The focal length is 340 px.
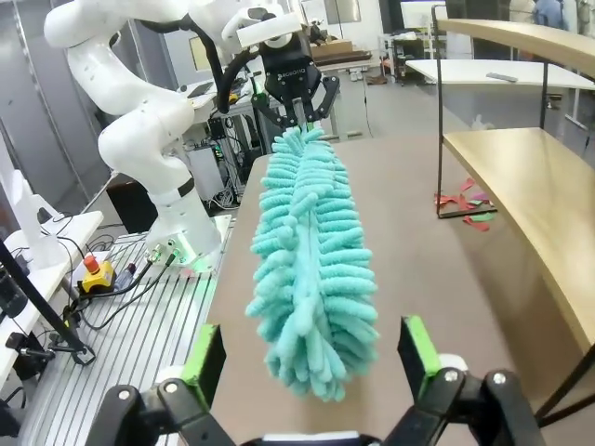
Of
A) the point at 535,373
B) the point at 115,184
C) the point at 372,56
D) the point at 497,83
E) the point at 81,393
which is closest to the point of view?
the point at 535,373

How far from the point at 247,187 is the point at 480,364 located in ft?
2.053

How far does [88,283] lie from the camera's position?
2.509 ft

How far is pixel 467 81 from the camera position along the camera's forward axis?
1312 millimetres

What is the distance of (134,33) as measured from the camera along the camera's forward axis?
12.369 feet

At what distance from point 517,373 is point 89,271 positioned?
0.936m

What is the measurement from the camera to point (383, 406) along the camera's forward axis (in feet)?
1.080

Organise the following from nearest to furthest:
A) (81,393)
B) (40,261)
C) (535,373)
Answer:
(535,373)
(81,393)
(40,261)

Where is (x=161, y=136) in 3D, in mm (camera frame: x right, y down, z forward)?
(-293, -205, 660)

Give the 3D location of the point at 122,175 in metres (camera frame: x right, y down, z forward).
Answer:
(-1.299, -0.417, 2.229)

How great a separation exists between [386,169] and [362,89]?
429.8 cm

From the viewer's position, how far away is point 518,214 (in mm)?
294

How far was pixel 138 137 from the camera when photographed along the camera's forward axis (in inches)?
23.92

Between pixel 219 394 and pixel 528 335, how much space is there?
40.3cm

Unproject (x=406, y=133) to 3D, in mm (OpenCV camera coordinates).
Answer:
(1061, -953, 3047)

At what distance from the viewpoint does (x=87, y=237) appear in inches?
33.59

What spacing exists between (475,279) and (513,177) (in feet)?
0.543

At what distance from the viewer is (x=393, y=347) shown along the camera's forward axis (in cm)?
38.8

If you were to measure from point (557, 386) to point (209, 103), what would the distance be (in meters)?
2.310

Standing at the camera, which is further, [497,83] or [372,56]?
[372,56]

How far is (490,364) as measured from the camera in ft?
1.091

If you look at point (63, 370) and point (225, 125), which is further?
point (225, 125)

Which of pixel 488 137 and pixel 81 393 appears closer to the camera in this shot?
pixel 488 137
